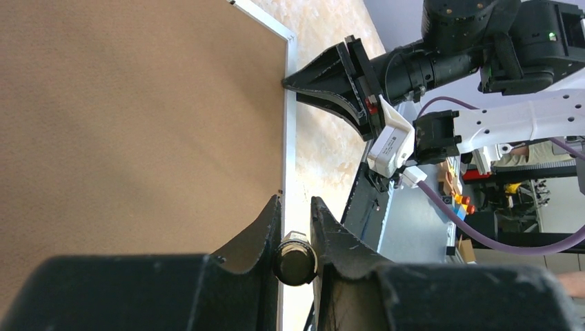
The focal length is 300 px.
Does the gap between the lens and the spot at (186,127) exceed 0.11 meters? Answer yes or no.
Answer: yes
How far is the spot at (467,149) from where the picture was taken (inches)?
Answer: approximately 19.5 inches
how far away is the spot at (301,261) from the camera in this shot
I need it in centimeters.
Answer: approximately 9.9 centimeters
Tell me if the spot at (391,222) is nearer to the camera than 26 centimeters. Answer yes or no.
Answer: no
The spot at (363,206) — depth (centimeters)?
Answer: approximately 53.5 centimeters
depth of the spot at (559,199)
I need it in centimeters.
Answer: approximately 503.4 centimeters
